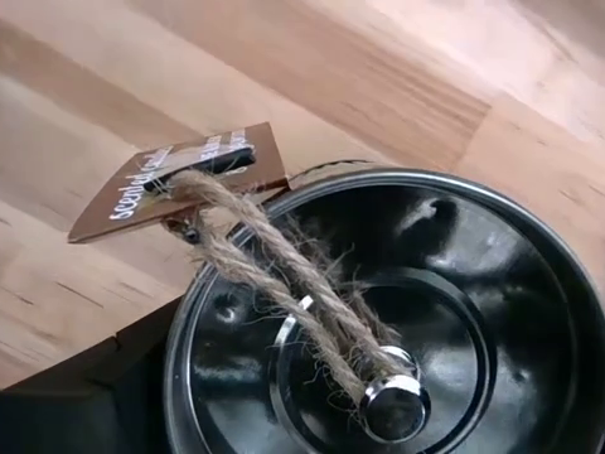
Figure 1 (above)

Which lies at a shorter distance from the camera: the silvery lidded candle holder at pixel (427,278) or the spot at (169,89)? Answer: The silvery lidded candle holder at pixel (427,278).
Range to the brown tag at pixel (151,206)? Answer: 3.3 inches.
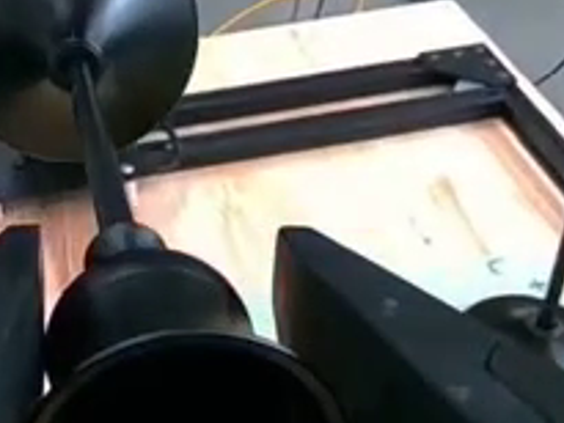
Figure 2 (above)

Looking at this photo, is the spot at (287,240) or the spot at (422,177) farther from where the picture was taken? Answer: The spot at (422,177).
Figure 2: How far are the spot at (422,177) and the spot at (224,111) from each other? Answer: 6.8 inches.
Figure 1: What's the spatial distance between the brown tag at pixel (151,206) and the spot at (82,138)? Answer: 3.9 inches.
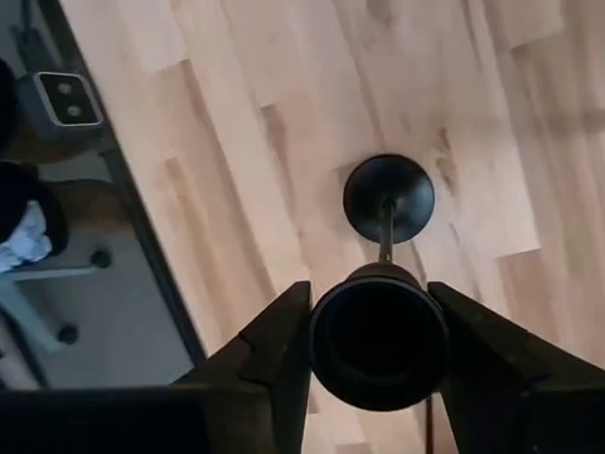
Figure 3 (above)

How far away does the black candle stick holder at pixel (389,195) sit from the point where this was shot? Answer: 11.8 inches.
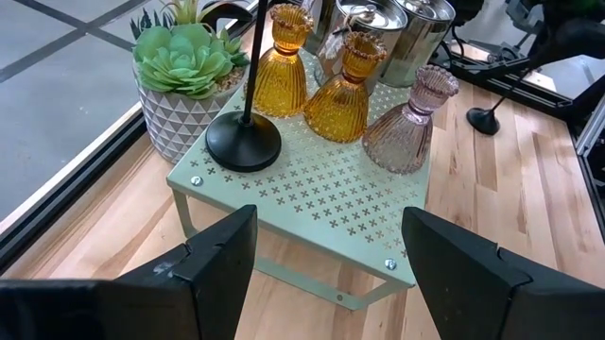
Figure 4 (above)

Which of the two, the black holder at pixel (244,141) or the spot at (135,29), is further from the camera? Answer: The spot at (135,29).
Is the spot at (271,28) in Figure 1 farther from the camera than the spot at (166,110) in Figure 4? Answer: No.
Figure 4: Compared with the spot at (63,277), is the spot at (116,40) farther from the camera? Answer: Yes.
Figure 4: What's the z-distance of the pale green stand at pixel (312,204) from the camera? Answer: 10.4 inches.
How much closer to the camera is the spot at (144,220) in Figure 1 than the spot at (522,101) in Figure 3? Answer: 7.6 inches.
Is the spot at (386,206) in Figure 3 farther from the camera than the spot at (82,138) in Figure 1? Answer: Yes.
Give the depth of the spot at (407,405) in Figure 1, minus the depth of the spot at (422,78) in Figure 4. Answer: -7.4 inches.
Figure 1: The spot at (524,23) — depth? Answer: 5.8 inches.
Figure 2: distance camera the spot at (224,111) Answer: 30.7 inches.
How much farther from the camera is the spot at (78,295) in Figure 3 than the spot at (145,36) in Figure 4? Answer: 52.1 inches.
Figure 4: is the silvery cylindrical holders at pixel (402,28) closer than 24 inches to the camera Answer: Yes.
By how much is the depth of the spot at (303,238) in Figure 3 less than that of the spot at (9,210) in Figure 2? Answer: 13.4 inches.
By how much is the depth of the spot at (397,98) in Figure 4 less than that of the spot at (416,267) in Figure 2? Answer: 11.2 inches.
